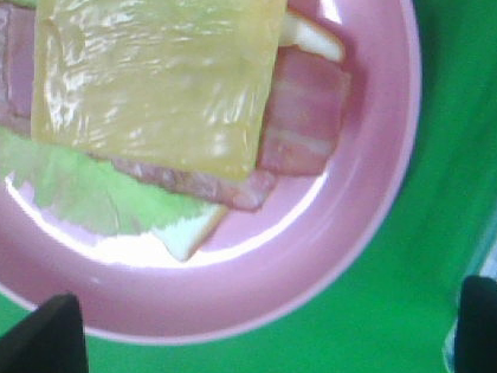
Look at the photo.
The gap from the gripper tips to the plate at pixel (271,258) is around 4.9 inches.
